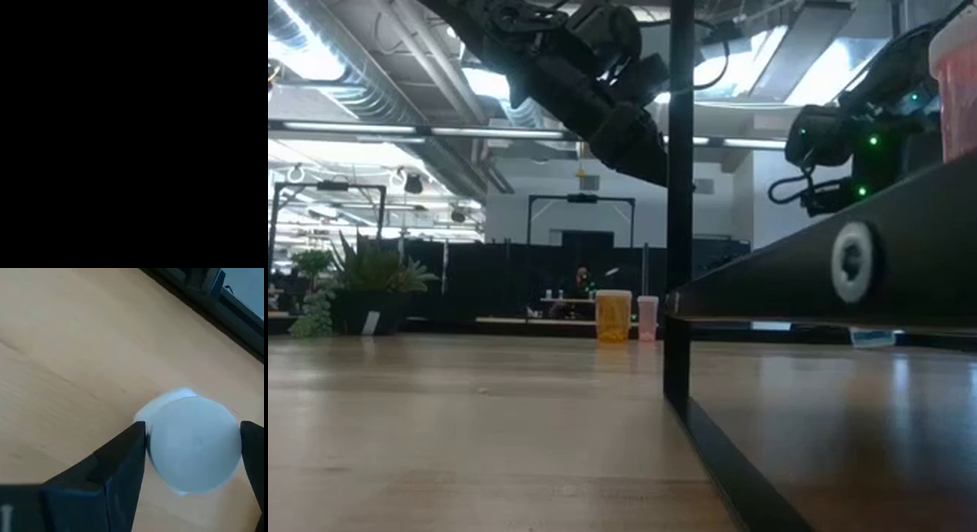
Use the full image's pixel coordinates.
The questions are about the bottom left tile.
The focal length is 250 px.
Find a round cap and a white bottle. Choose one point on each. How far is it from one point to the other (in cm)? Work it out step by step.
Round cap: at (154, 448), depth ≈ 9.6 cm
White bottle: at (194, 444), depth ≈ 9.8 cm
Difference in the image plane ≈ 1.6 cm
Depth difference = 9.8 - 9.6 = 0.2 cm
Total distance = √(difference in the image plane² + depth difference²) = √(1.6² + 0.2²) = 1.6 cm
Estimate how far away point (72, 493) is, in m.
0.046
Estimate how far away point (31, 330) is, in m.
0.159
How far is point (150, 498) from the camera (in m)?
0.181
